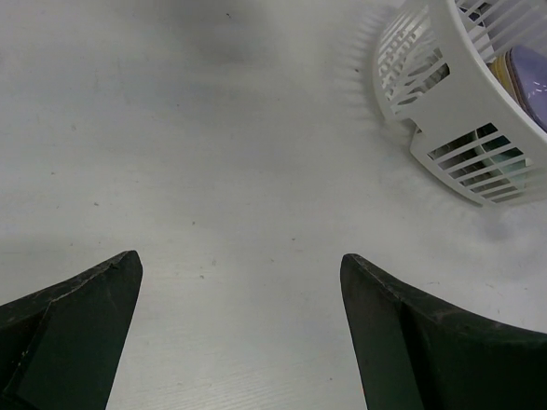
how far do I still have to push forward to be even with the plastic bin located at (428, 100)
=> 32.5 centimetres.
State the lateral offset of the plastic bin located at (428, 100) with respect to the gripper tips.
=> 22.4 centimetres to the right, roughly.
